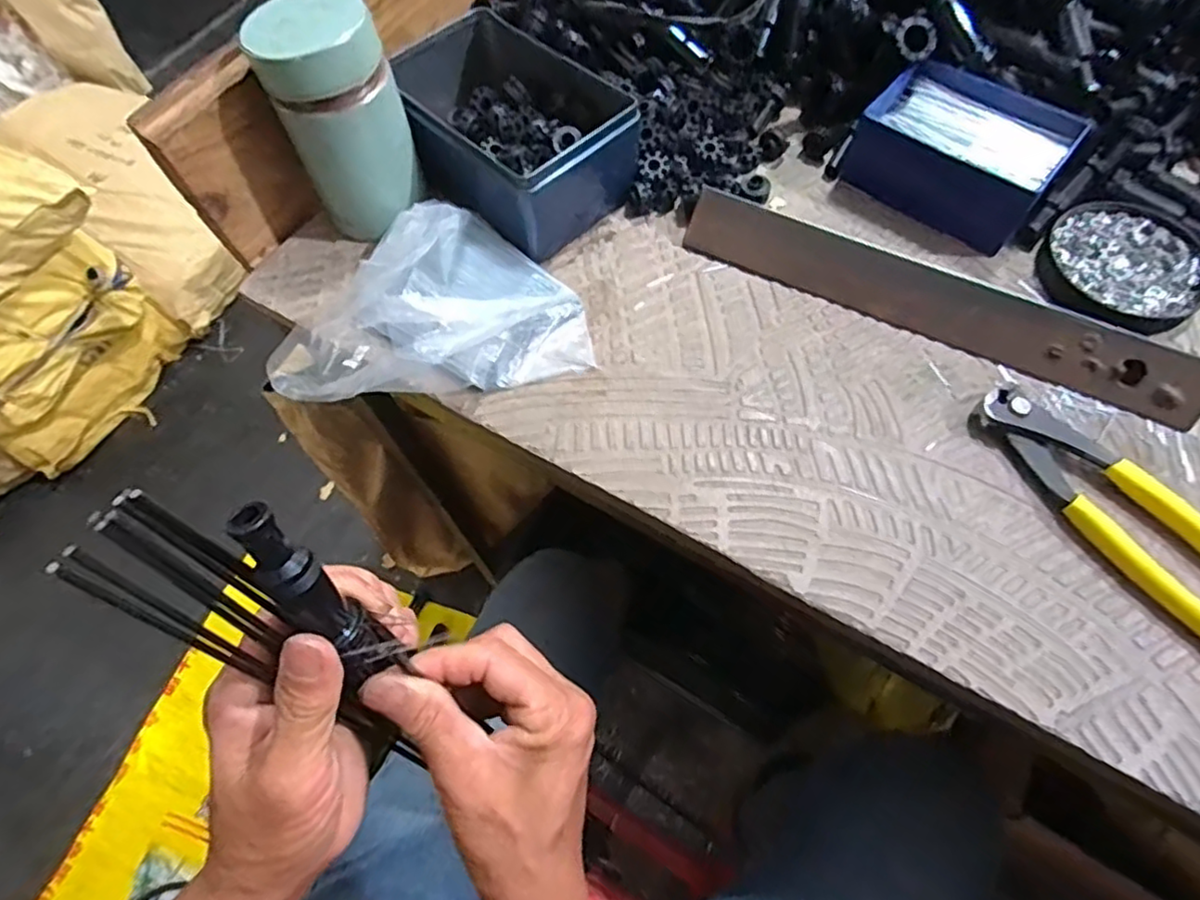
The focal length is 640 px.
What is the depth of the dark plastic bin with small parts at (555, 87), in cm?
41.3
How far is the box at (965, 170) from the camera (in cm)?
40.3
